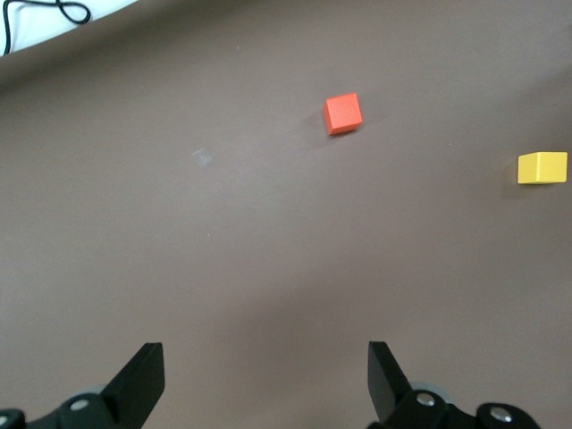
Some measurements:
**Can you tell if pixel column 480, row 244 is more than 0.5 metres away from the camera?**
yes

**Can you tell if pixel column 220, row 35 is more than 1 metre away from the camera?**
no

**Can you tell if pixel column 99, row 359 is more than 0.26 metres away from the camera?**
yes

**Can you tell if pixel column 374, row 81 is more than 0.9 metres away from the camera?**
no

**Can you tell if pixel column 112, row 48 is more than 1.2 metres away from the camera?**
no

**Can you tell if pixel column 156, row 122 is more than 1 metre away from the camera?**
no

